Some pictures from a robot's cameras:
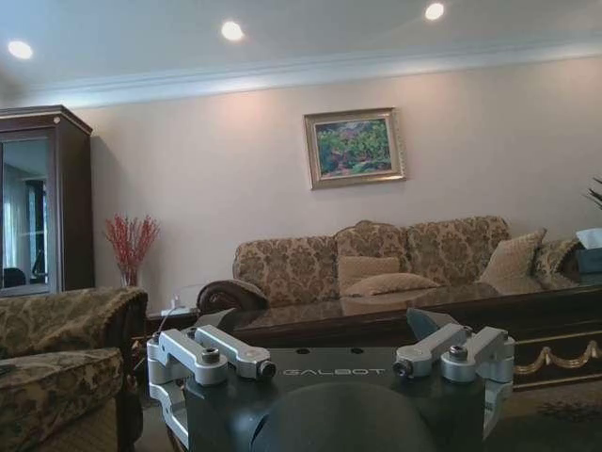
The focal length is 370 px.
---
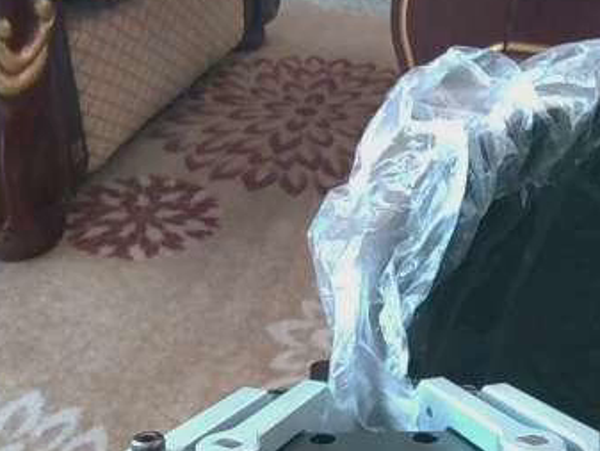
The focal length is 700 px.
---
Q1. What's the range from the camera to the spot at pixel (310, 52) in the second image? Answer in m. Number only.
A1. 1.57

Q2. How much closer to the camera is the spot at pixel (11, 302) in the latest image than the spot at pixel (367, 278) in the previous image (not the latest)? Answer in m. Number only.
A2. 1.34

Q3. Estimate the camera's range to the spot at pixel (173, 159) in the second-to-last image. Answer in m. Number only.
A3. 3.09

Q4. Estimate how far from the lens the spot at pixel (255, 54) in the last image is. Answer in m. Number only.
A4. 1.54

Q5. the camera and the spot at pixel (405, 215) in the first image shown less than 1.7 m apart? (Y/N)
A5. N

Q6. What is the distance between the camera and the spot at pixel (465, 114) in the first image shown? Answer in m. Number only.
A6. 3.20

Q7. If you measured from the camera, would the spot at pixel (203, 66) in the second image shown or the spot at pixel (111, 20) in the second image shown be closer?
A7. spot at pixel (111, 20) in the second image shown

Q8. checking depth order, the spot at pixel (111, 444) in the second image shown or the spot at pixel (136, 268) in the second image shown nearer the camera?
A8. spot at pixel (111, 444) in the second image shown

